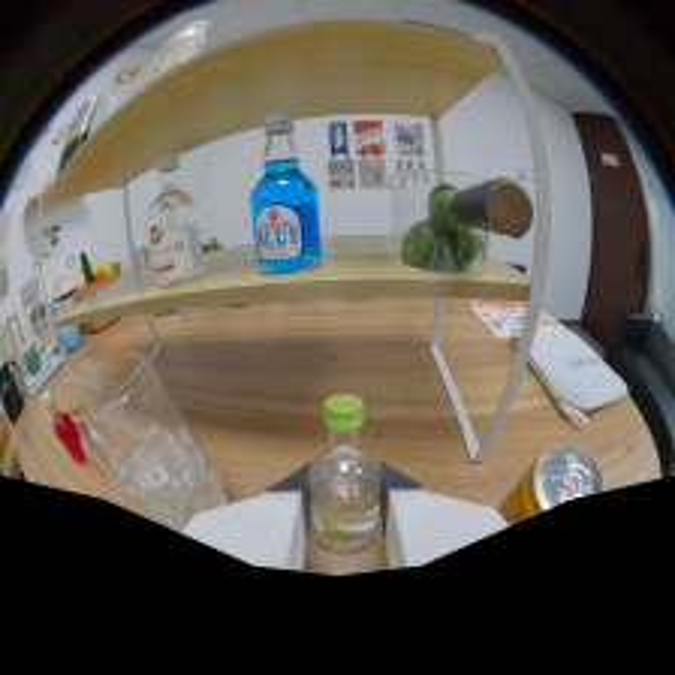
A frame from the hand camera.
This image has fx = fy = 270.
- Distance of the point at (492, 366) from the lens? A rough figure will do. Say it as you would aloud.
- Thirty-one centimetres
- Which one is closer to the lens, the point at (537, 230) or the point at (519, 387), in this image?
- The point at (537, 230)
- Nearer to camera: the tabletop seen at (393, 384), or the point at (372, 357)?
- The tabletop seen at (393, 384)
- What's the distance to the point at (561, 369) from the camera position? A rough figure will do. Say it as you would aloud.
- Twenty-five centimetres
